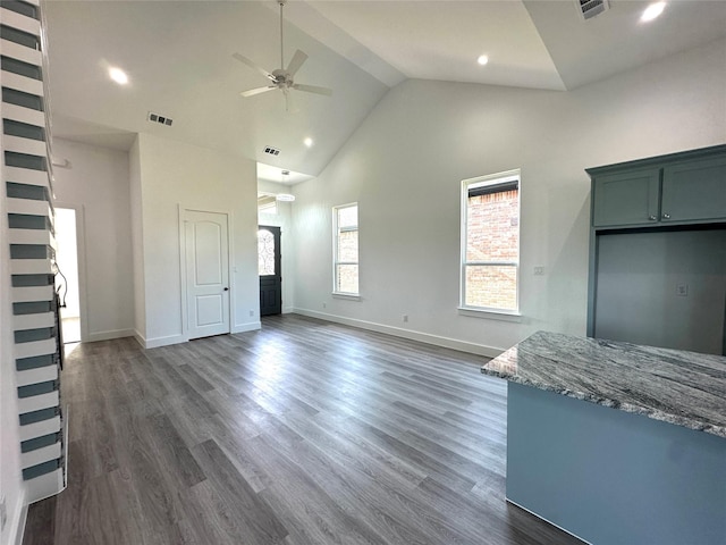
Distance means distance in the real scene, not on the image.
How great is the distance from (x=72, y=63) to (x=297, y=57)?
2763 millimetres

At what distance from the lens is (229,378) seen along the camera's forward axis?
3490 mm

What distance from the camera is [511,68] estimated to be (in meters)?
3.35

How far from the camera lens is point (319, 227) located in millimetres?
6953

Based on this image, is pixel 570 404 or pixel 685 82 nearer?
pixel 570 404

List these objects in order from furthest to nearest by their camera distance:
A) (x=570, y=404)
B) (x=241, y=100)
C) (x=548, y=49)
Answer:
(x=241, y=100) > (x=548, y=49) > (x=570, y=404)

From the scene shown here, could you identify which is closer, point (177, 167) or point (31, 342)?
point (31, 342)

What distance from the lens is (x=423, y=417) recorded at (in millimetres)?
2619

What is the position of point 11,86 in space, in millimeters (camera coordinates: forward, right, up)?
(1584, -1851, 978)

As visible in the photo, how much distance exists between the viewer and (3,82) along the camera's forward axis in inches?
61.2

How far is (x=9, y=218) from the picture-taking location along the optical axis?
1645mm

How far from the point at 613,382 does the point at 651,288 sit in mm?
2367

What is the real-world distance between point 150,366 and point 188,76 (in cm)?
386

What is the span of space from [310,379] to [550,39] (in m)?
4.03

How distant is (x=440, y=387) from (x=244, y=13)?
4.79 meters

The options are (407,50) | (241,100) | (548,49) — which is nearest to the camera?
(548,49)

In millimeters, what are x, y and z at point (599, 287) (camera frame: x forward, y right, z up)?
(3213, 2530, -164)

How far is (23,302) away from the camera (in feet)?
5.54

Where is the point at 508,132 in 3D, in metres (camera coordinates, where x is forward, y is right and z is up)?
(3.94, 1.91, 1.84)

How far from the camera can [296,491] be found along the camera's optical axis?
1.81 metres

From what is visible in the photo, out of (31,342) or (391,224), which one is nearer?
(31,342)

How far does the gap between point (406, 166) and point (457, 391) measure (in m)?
3.63

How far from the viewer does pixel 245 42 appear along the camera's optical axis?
12.5 ft
